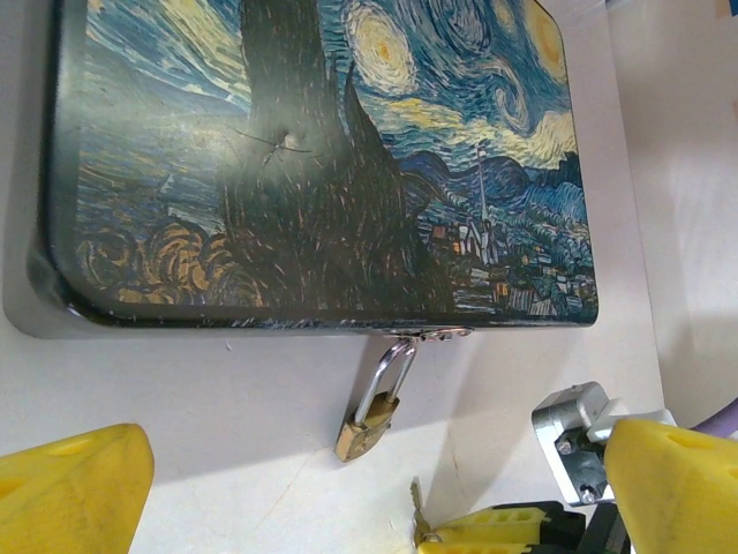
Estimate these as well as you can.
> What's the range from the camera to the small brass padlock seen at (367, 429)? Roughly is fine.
8 in
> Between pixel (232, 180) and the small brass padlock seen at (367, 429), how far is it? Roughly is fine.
5 in
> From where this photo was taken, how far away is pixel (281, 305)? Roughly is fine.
4 in
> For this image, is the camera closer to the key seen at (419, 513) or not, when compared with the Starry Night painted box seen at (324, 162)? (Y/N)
N
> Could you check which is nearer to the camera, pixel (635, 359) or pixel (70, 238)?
Pixel (70, 238)
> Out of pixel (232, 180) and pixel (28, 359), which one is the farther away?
Pixel (28, 359)
